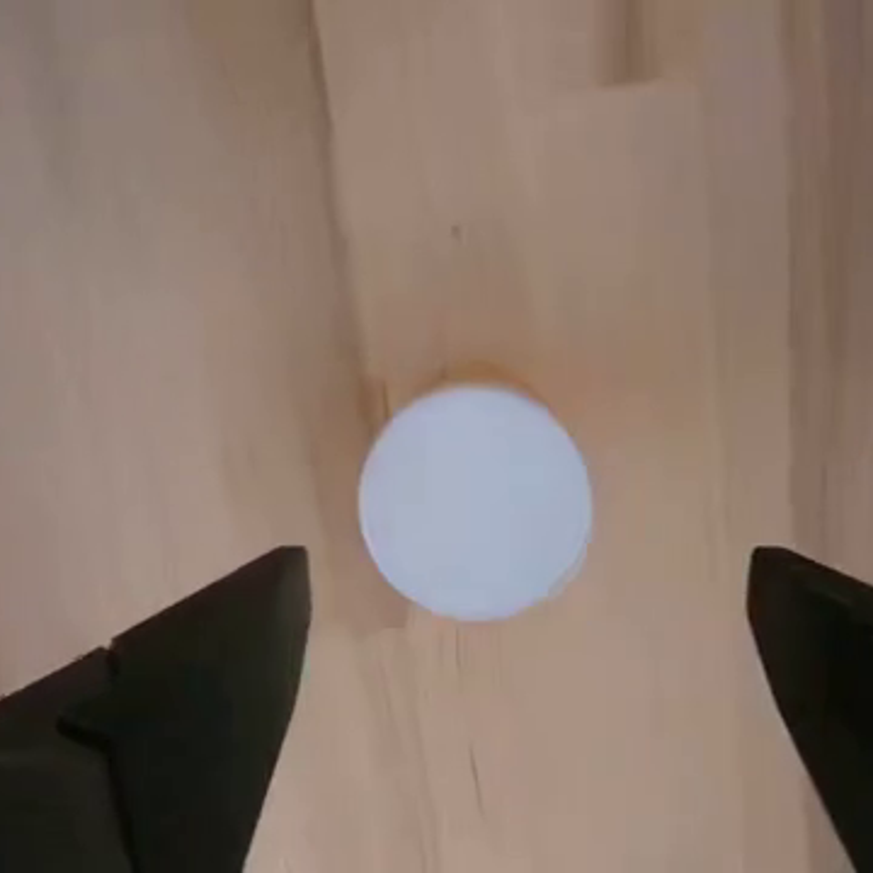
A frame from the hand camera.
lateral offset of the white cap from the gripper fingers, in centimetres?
0.9 cm left
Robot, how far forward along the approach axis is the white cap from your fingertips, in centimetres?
4.2 cm
